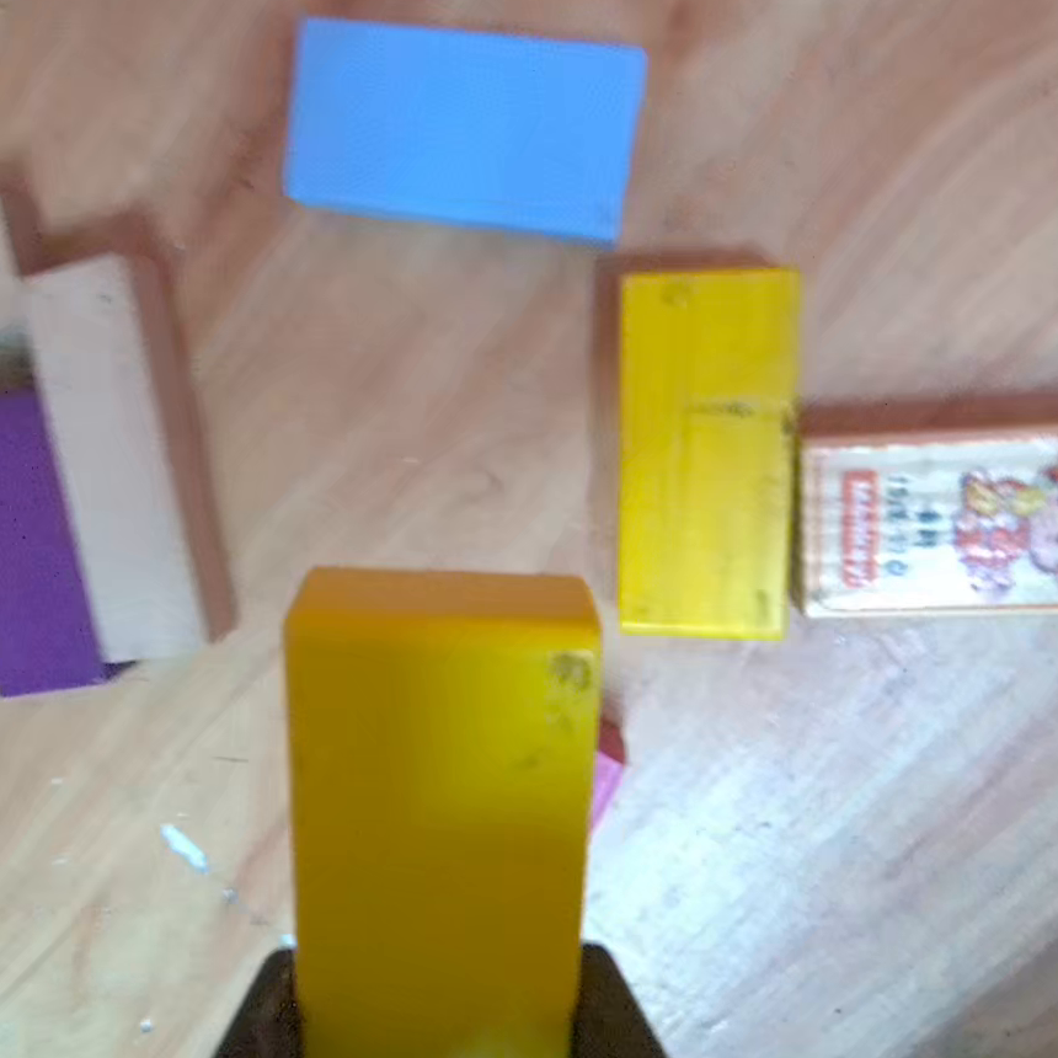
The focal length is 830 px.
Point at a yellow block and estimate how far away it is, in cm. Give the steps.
Location: (436, 666)
Edges: (295, 860), (583, 870)
Span in pixels = sqrt((583 - 295)^2 + (870 - 860)^2) = 288 px
Real span ≈ 2.7 cm
Distance from the camera = focal length * real span / span in pixels = 830 * 2.7 / 288 = 7.8 cm
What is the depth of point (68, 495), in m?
0.171
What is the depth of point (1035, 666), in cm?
15.2
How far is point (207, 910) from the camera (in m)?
0.197
